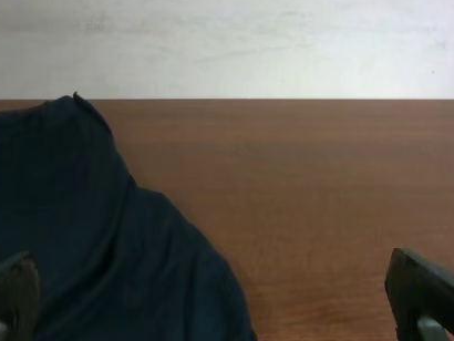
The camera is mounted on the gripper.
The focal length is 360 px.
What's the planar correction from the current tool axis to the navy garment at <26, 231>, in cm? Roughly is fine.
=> left 17 centimeters, down 14 centimeters
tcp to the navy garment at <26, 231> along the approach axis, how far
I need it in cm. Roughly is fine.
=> 18 centimeters
